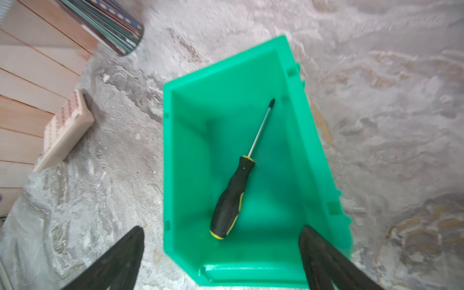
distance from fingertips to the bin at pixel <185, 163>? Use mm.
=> It's 84 millimeters.
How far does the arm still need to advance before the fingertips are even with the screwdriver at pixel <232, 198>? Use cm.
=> 6.6 centimeters.
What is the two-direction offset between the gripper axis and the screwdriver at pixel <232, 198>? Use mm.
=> You'd move 7 millimeters right and 36 millimeters down.
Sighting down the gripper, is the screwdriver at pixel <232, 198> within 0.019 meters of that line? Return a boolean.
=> false
